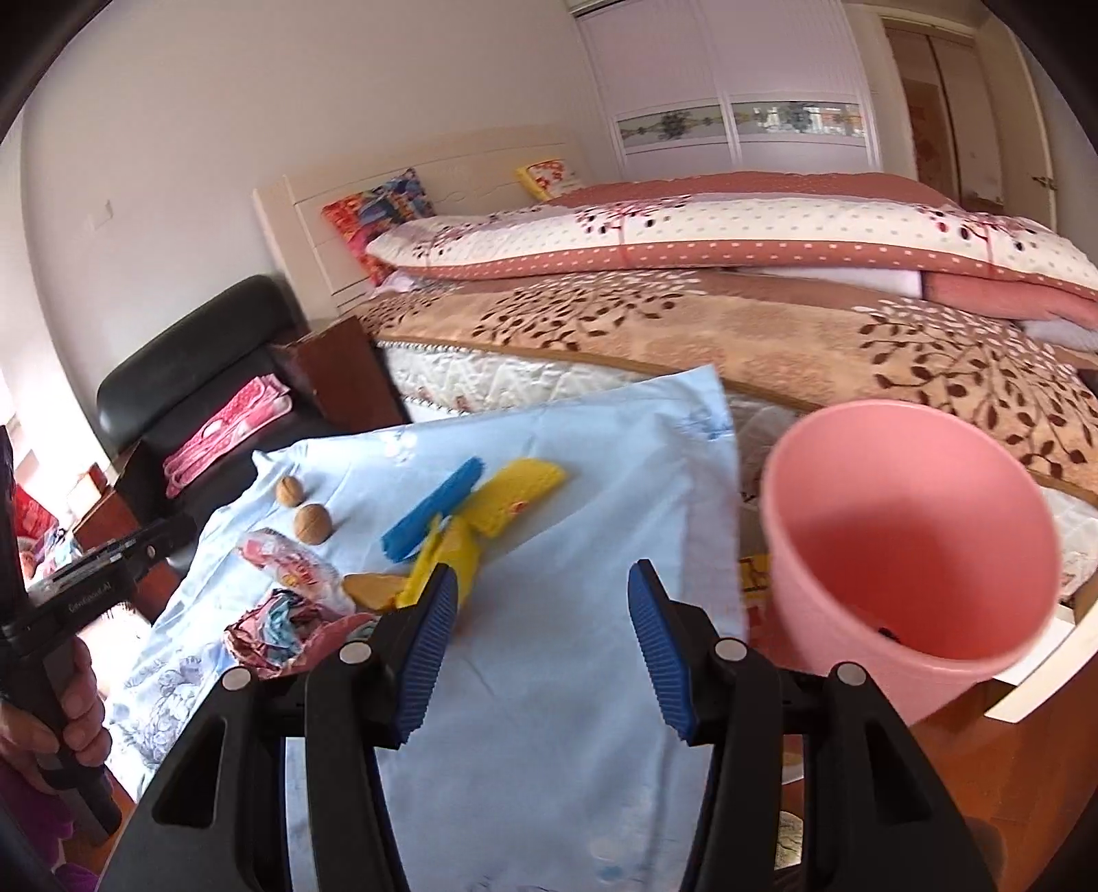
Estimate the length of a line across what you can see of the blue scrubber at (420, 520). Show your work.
Real size: about 9.3 cm
Edge pixels: (387, 558), (477, 457)
Apparent size = sqrt((477 - 387)^2 + (558 - 457)^2) = 135 px
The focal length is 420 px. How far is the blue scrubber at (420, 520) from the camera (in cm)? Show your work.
Distance = focal length * real size / apparent size = 420 * 9.3 / 135 = 28.9 cm
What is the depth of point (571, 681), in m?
0.19
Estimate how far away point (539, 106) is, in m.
1.73
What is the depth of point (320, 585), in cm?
23.9
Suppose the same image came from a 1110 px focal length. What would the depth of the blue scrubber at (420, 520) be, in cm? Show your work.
Distance = focal length * real size / apparent size = 1110 * 9.3 / 135 = 76.5 cm
